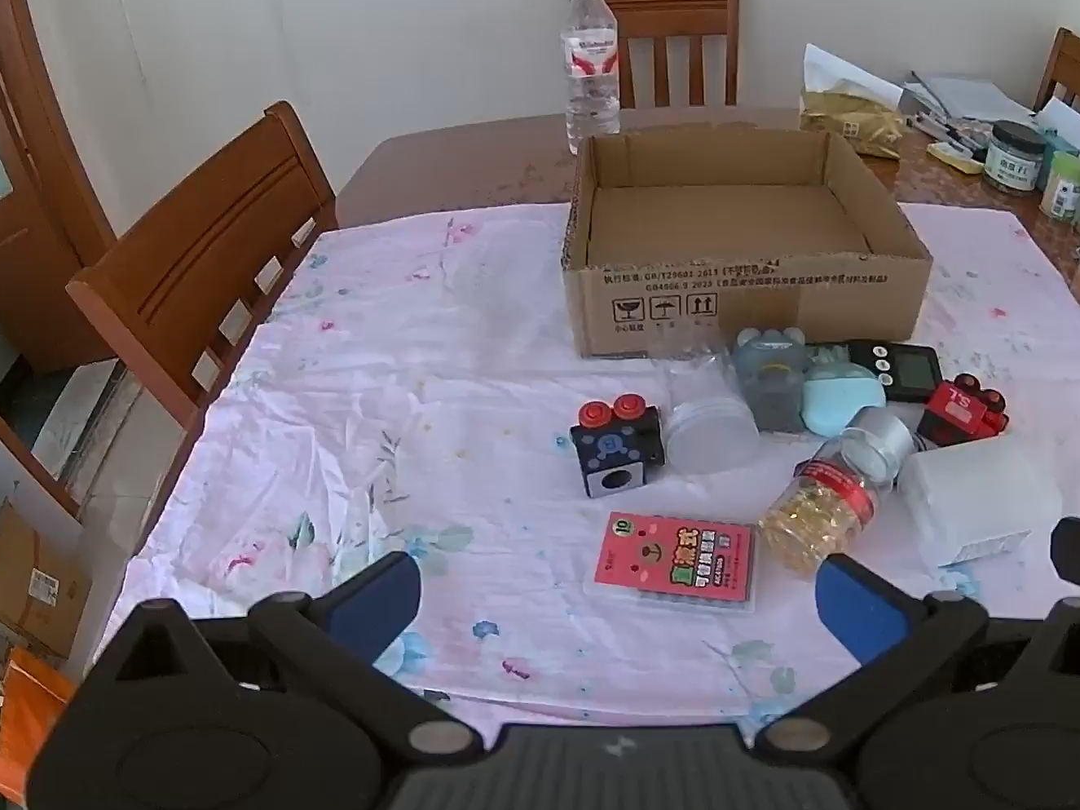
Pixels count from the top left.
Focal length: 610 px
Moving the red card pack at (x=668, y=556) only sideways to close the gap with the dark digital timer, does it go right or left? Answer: right
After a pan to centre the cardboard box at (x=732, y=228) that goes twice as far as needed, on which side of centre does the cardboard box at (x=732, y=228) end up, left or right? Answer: left
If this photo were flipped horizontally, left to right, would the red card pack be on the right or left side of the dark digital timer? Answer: right
